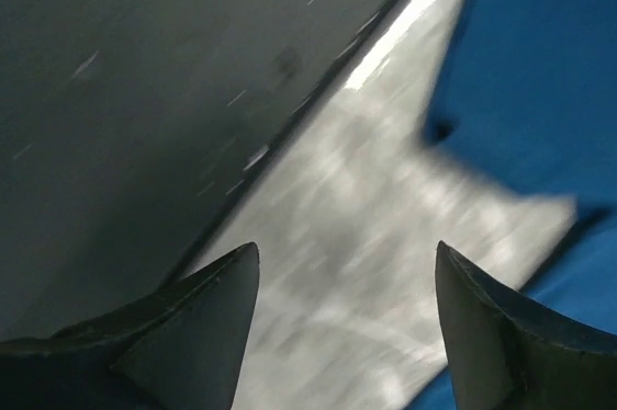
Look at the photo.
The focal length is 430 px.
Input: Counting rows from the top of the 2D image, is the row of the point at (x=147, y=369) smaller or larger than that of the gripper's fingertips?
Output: larger
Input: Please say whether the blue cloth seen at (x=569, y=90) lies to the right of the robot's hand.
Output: yes
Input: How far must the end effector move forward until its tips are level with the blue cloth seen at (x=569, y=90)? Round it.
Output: 3 inches
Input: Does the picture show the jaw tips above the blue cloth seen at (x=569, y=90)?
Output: no
